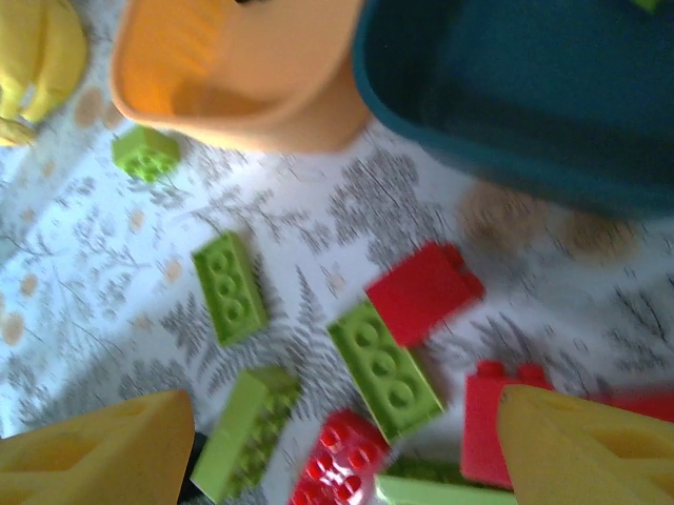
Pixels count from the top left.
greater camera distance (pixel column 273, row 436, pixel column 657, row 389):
Pixel column 273, row 436
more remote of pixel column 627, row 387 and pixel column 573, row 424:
Pixel column 627, row 387
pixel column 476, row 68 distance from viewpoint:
213 millimetres
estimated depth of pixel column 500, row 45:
209 millimetres
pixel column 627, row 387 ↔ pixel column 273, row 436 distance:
167 millimetres
